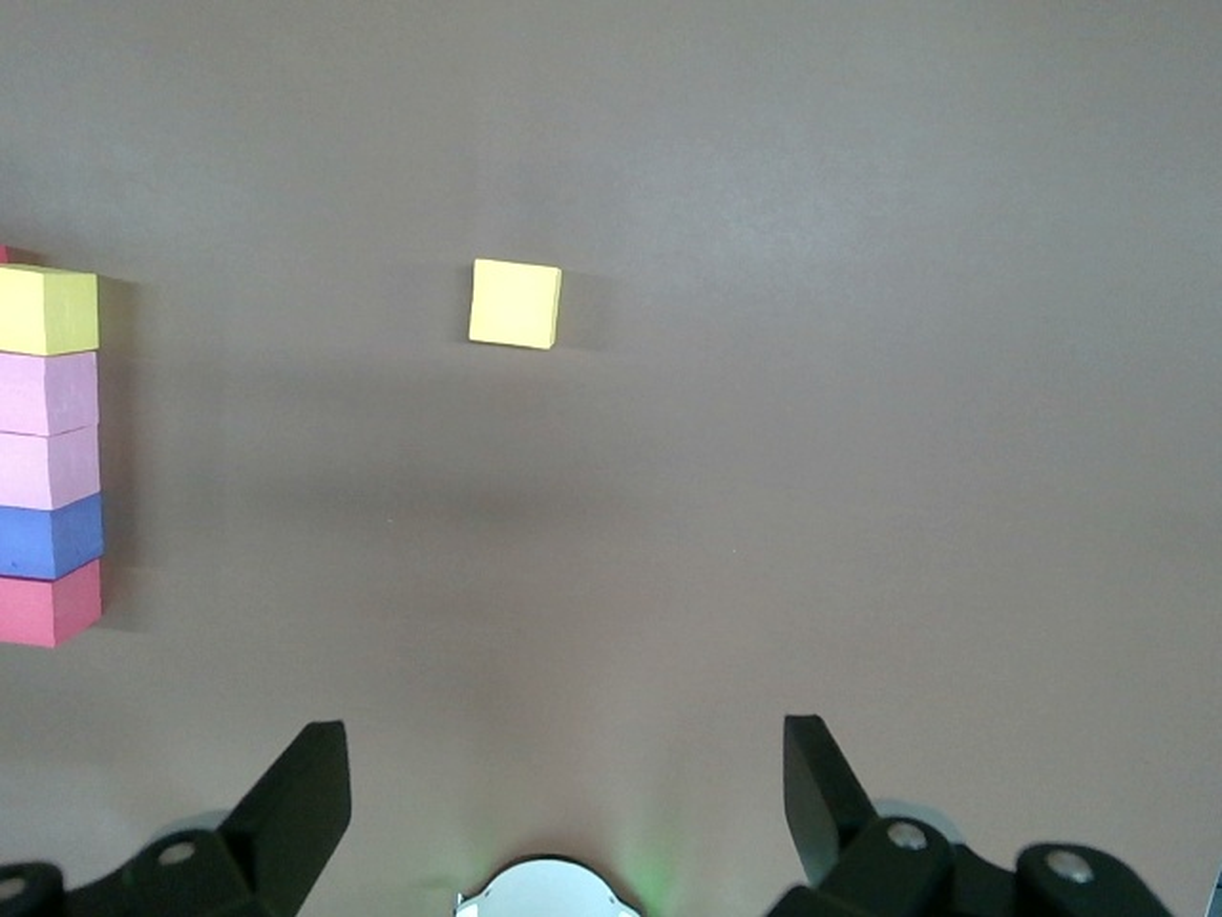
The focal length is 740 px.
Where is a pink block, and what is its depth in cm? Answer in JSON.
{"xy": [48, 472], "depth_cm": 58.4}
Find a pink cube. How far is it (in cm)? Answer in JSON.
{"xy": [48, 392], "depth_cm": 57.1}
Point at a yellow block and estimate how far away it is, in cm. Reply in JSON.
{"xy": [48, 306], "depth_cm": 55.6}
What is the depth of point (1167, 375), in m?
0.62
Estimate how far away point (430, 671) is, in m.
0.69
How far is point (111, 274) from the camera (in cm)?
60.4
